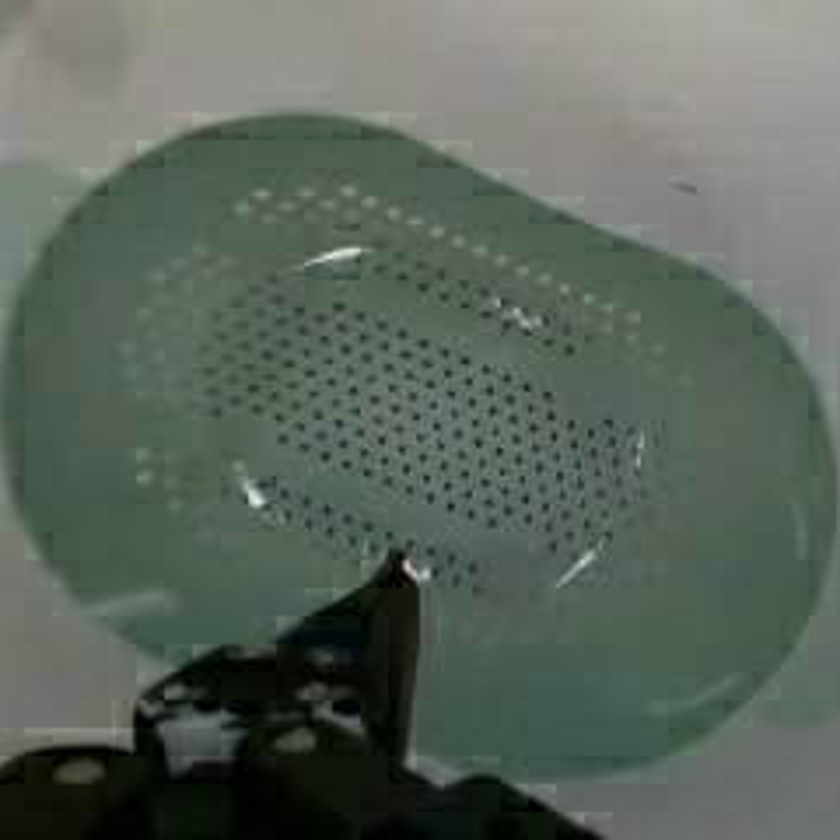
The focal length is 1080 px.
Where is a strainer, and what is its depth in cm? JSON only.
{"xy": [425, 421], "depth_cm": 25.1}
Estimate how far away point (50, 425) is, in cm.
24.8
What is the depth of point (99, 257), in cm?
24.8
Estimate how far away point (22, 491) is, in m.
0.248
